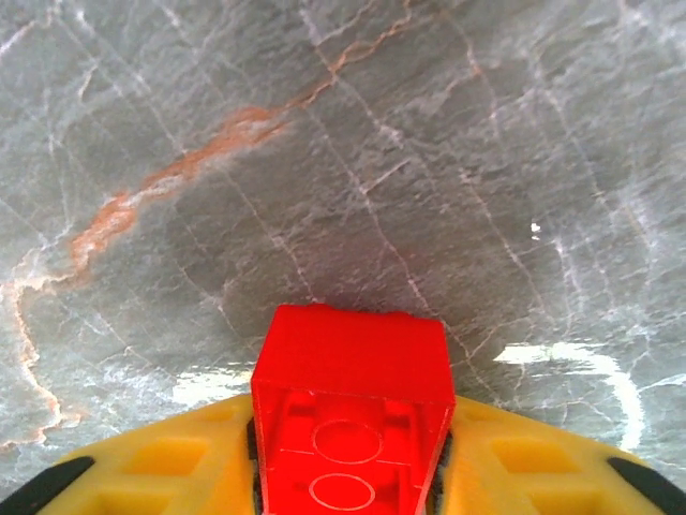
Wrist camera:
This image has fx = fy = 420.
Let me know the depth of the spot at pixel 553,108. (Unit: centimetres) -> about 6.2cm
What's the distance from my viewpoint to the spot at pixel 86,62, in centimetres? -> about 6.5cm
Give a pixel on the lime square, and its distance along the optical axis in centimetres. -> No lime square in view, so I can't say.
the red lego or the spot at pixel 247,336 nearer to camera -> the red lego
